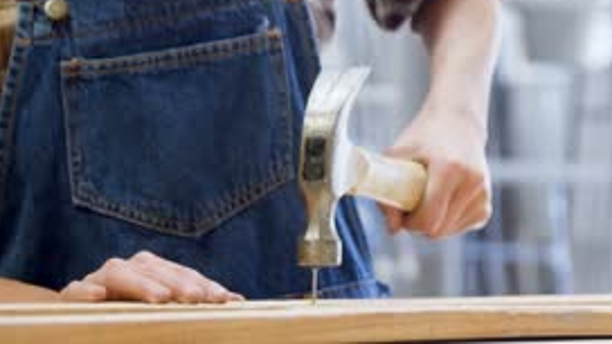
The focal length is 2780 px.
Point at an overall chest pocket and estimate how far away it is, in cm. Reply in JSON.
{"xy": [178, 131], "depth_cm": 195.3}
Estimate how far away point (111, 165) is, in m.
1.941
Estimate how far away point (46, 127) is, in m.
1.942
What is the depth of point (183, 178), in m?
1.944
